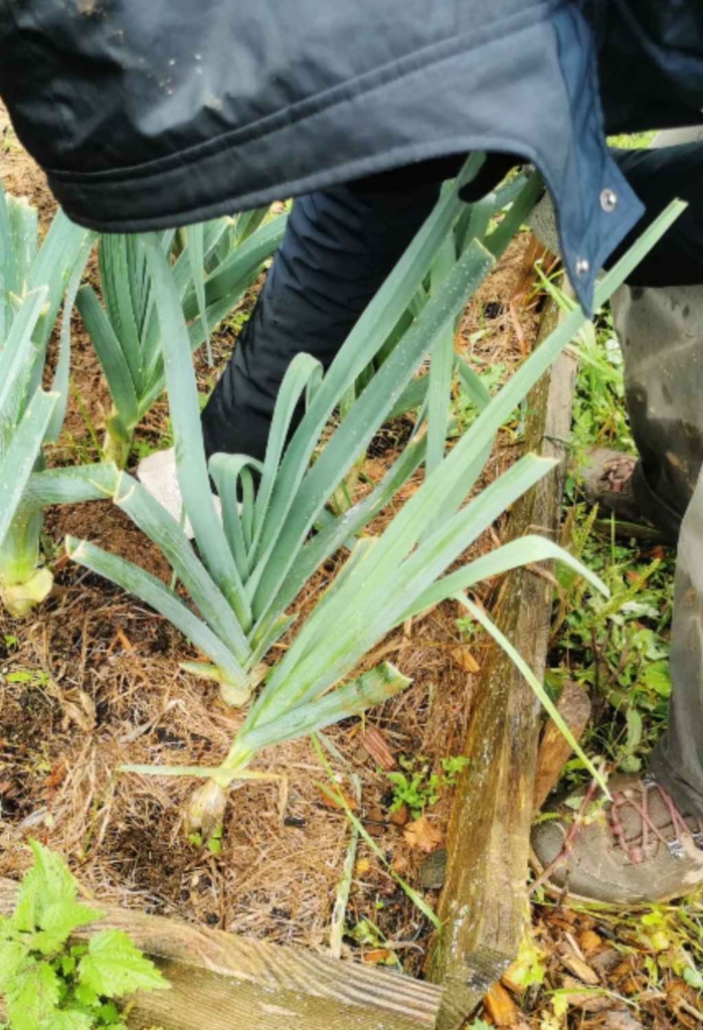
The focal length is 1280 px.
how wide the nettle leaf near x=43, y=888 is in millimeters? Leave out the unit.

45

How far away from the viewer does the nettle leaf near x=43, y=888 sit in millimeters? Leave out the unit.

1051

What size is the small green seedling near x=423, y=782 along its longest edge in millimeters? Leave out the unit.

88

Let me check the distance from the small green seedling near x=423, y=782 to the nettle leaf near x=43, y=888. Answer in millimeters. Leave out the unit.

392

